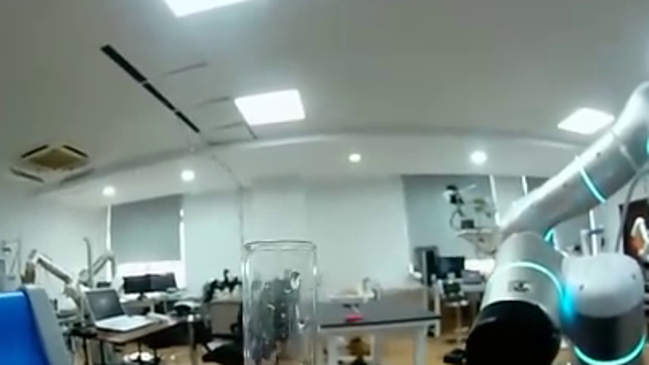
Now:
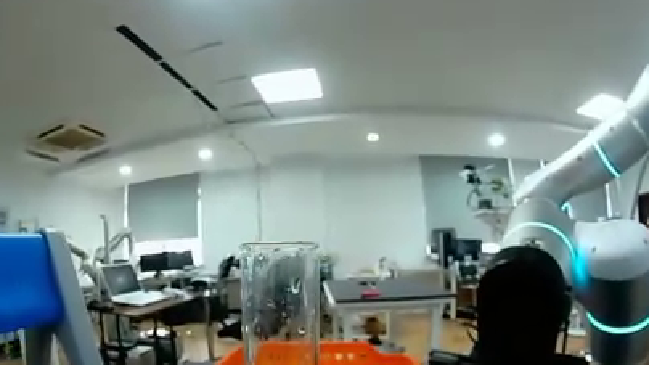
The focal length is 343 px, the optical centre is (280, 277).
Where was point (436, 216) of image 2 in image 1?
[418, 234]
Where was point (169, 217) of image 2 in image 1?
[152, 239]
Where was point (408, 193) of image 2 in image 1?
[390, 212]
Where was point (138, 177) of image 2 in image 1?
[121, 198]
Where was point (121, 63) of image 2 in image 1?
[105, 84]
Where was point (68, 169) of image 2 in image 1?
[51, 189]
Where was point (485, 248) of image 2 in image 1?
[469, 265]
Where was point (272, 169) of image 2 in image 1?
[254, 190]
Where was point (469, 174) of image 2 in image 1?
[452, 194]
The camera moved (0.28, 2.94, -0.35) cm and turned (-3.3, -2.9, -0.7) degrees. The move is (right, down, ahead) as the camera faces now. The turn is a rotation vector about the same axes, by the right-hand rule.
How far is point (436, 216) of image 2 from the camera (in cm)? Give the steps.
In image 1: (418, 234)
Lens distortion: too large to triangulate
Depth by eye ≈ 491.0 cm
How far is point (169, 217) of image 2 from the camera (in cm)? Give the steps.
In image 1: (152, 239)
Lens distortion: too large to triangulate
Depth by eye ≈ 555.4 cm
